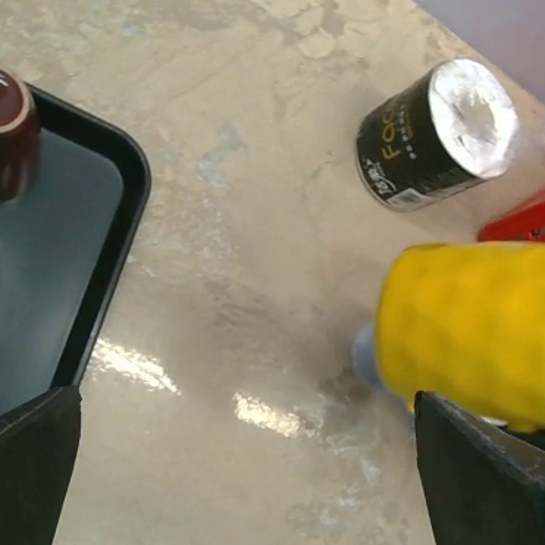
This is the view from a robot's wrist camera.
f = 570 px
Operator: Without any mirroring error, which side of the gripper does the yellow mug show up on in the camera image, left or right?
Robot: right
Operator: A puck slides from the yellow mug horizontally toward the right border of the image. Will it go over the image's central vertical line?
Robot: no
